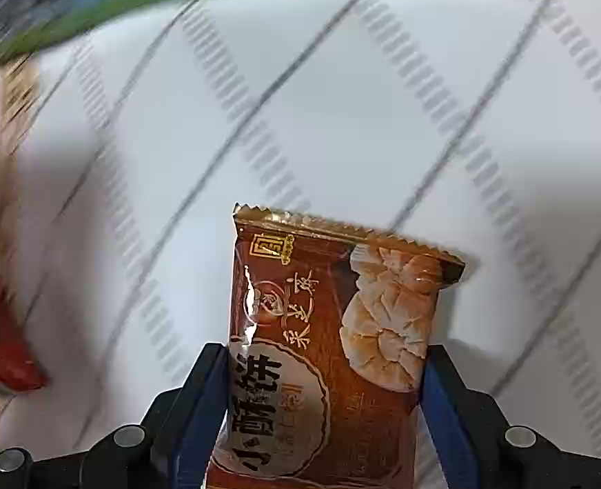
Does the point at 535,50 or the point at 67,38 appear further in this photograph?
the point at 67,38

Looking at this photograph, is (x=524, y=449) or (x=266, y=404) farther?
(x=266, y=404)

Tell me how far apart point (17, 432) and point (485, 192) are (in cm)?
22.0

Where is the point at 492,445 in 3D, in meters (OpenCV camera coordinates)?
(0.038, 0.041, 0.073)

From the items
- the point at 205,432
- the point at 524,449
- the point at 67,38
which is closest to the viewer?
the point at 524,449

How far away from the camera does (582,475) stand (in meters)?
0.062

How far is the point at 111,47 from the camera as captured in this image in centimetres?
15.6

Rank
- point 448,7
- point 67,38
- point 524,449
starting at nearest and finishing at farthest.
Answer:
point 524,449
point 448,7
point 67,38

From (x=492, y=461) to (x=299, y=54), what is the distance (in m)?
0.128

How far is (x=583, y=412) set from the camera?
0.098m

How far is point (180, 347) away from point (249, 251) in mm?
45

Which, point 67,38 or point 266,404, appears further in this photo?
point 67,38

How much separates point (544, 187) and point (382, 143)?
0.050 m

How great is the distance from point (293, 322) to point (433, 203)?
0.167 feet

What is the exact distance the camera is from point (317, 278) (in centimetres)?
11.0

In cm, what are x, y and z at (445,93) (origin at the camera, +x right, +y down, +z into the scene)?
(4.3, -4.6, 11.8)

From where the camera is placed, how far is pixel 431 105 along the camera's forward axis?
4.68 inches

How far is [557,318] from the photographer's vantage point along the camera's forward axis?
104 mm

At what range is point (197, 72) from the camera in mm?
141

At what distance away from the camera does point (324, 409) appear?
10.8 cm

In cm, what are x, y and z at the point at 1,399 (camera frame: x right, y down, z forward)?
(-14.5, 7.4, 15.9)

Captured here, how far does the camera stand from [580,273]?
0.103m

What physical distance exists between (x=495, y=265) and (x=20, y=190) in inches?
7.64
